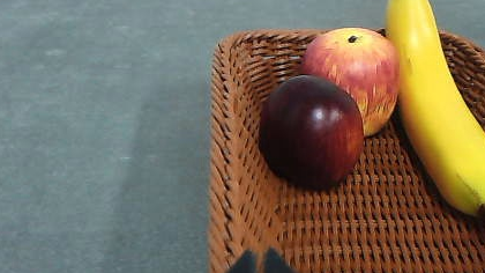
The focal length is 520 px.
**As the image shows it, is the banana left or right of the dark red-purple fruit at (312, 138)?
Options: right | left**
right

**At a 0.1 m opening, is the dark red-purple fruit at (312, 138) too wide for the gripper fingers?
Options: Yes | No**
No

